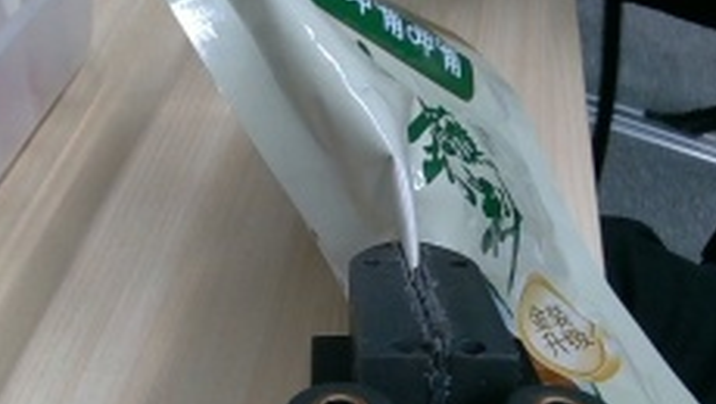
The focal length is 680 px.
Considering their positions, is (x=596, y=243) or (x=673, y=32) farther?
(x=673, y=32)

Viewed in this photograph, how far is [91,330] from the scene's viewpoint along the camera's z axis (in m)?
0.174

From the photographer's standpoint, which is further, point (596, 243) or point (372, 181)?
point (596, 243)

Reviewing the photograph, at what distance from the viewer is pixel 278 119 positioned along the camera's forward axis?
132 mm

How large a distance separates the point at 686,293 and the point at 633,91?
50.58 inches

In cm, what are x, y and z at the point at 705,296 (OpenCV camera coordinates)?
(16.5, 4.5, 32.0)

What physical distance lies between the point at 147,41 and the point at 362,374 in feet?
0.691

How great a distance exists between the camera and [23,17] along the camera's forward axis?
0.176 metres

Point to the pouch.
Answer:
[375,104]

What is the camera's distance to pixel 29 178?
202 mm

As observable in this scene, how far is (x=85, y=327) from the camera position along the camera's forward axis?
174mm

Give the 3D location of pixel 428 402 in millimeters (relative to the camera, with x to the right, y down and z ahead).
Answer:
(8, 24, 78)

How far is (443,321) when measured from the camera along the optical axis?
0.087m

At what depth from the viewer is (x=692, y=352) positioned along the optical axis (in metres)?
0.297

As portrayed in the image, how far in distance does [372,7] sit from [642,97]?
1.476 metres

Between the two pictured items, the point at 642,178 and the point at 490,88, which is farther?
the point at 642,178

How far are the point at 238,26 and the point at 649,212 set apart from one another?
1.230 metres

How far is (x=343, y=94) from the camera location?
4.78 inches
